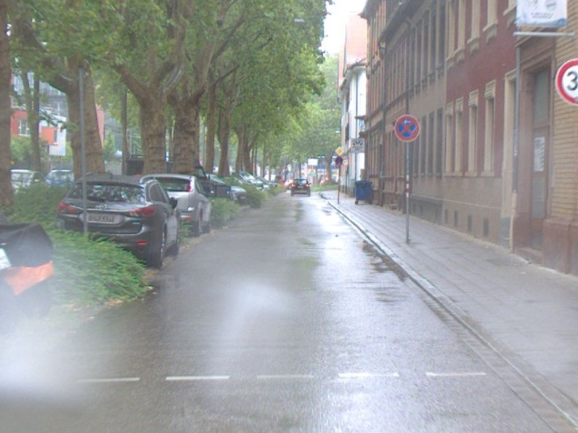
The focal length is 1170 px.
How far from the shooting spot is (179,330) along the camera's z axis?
12742mm

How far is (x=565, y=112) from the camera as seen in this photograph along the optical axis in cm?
1911

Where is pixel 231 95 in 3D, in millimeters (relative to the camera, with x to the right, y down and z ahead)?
(-3514, -7056, 71690)

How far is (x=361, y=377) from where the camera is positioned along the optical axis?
9.79 meters

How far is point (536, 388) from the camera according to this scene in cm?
928

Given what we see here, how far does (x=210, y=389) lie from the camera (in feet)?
30.4

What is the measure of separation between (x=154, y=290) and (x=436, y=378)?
7.86 m

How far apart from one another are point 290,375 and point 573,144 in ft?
32.7

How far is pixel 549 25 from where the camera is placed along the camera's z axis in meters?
18.4

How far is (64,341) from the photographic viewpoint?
465 inches

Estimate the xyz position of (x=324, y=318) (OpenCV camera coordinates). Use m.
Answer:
(0.41, 1.12, 13.44)

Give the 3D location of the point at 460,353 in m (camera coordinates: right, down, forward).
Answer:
(1.62, 1.23, 11.03)

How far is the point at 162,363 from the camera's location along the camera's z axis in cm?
1040

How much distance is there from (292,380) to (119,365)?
1.76 meters

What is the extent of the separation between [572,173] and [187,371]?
1031cm

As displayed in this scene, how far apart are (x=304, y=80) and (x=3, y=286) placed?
64934 mm

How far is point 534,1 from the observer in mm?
18405
